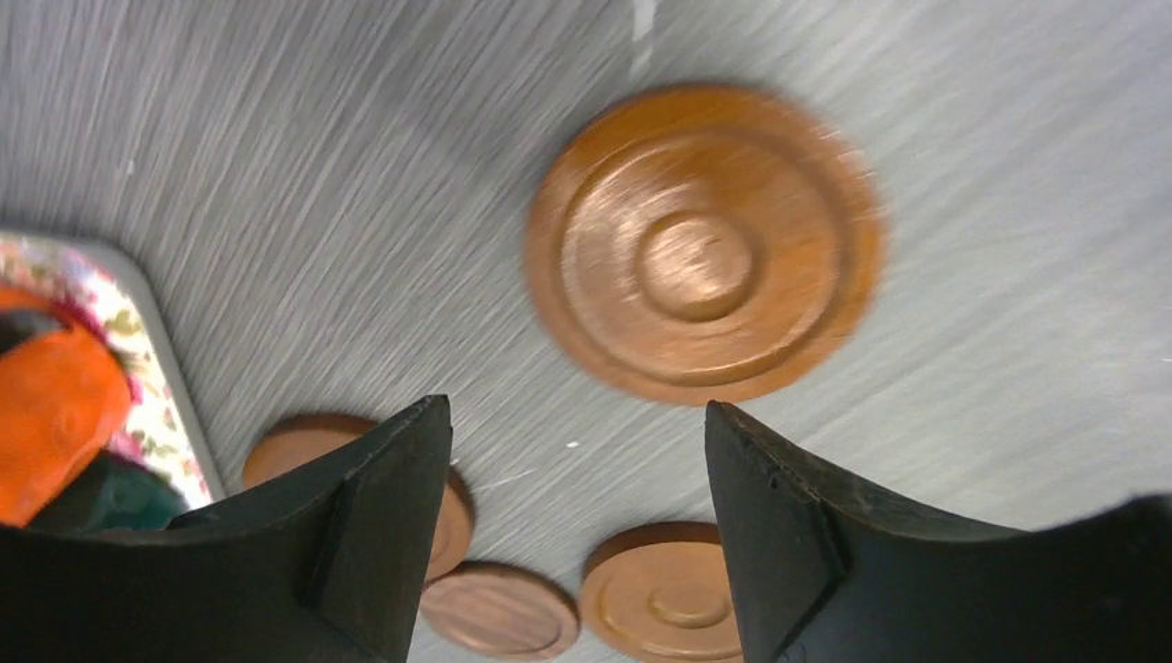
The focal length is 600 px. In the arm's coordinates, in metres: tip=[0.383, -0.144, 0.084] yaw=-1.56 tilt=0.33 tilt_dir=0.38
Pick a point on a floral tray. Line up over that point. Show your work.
Floral tray: pixel (140, 352)
Where the gripper would land: (601, 290)
Offset right in the image ≈ -0.184 m
Offset up in the image ≈ -0.038 m
Image right, in the arm's axes = (cos(yaw), sin(yaw)) = (cos(-1.56), sin(-1.56)) = (0.011, -1.000)
Image up, in the arm's axes = (-sin(yaw), cos(yaw)) = (1.000, 0.011)
Move = offset right · image right + offset up · image up = -0.184 · (0.011, -1.000) + (-0.038) · (1.000, 0.011) = (-0.040, 0.184) m
New position = tip + move = (0.383, -0.144) + (-0.040, 0.184) = (0.343, 0.040) m
Length of the move = √((-0.040)² + 0.184²) = 0.188 m
Lined up before moving (within 0.02 m)? 0.188 ≥ 0.02, so no
